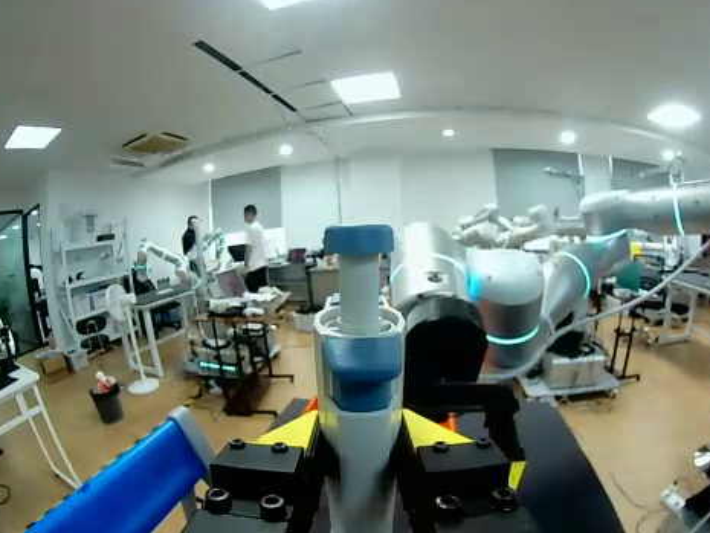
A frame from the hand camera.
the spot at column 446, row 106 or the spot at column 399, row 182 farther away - The spot at column 399, row 182
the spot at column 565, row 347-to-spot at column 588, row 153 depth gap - 8.3 feet
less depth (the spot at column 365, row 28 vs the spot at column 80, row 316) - The spot at column 365, row 28
